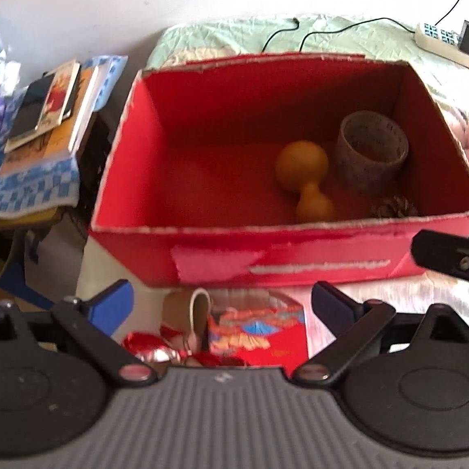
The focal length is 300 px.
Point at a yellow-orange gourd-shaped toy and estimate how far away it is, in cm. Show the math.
Pixel: (304, 174)
Opposite edges: (279, 184), (322, 179)
Size in the image = √((322 - 279)² + (184 - 179)²) = 43 px
Actual size ≈ 4.6 cm
Depth = focal length × actual size / size in the image = 300 × 4.6 / 43 = 32.1 cm
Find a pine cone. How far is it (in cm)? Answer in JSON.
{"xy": [394, 208], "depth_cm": 27.3}
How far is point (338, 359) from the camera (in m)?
0.062
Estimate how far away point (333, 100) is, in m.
0.314
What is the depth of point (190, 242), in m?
0.195
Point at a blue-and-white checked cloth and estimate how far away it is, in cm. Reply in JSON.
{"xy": [25, 192], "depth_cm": 42.5}
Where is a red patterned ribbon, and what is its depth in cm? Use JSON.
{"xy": [151, 346], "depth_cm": 22.7}
